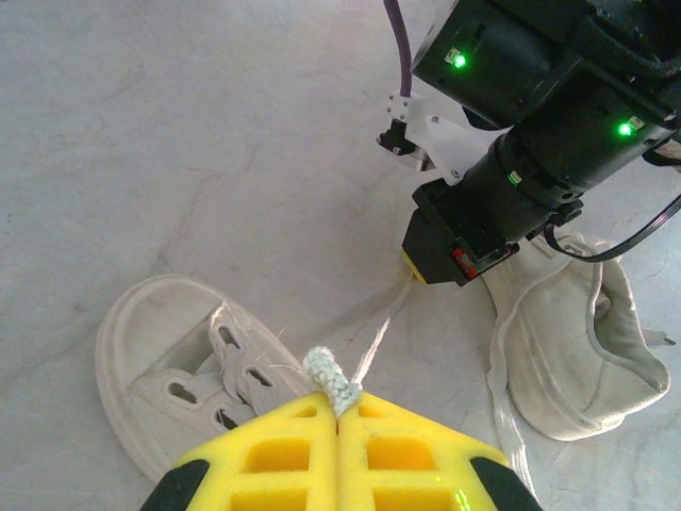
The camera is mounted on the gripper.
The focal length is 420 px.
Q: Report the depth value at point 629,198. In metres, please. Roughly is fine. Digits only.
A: 0.52
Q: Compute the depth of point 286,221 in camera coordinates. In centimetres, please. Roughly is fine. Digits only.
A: 35
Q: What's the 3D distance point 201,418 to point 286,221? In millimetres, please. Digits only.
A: 183
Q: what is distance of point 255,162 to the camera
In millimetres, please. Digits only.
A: 377
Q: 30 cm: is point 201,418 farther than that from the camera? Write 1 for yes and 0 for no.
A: 0
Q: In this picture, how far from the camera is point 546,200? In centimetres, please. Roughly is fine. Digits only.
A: 23
